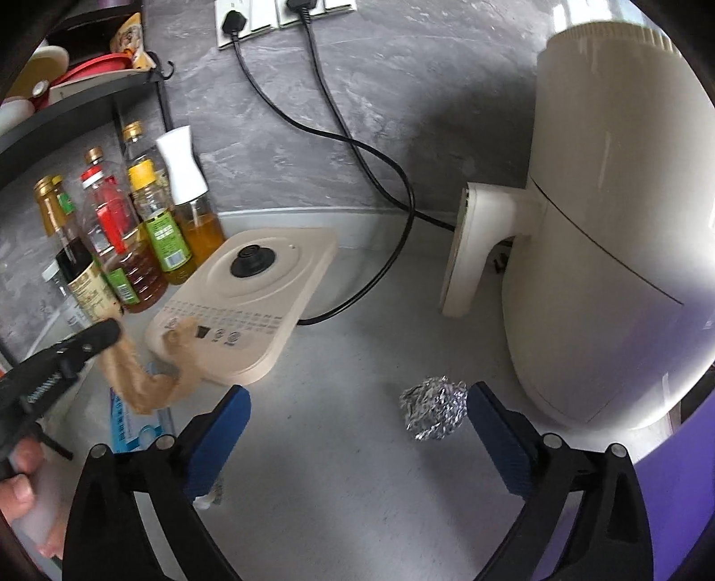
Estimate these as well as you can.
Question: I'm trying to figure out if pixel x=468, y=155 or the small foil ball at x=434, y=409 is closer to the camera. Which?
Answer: The small foil ball at x=434, y=409

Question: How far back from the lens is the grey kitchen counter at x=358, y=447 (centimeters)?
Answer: 17.0 centimeters

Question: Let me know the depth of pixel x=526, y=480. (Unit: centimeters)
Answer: 5.7 centimeters

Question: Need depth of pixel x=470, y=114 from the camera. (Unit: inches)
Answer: 8.5 inches

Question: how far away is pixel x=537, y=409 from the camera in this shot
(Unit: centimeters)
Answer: 16.9 centimeters

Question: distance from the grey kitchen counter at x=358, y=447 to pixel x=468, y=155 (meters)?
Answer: 0.295 meters

